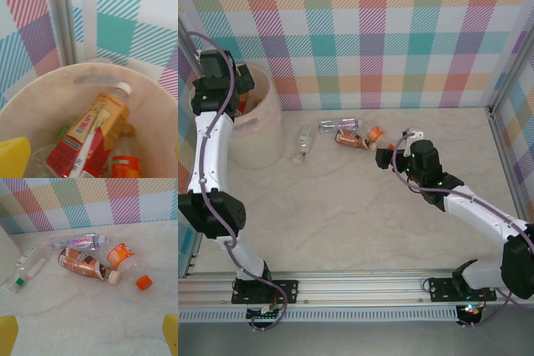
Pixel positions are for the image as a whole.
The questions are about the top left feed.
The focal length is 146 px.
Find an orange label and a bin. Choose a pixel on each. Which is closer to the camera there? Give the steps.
Orange label: pixel (124, 159), depth: about 27.8 cm
Bin: pixel (40, 100), depth: about 25.3 cm
Compare the depths: 25.3 < 27.8
Answer: bin
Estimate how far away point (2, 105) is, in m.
0.281
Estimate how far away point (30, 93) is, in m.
0.230
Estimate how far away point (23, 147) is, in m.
0.086
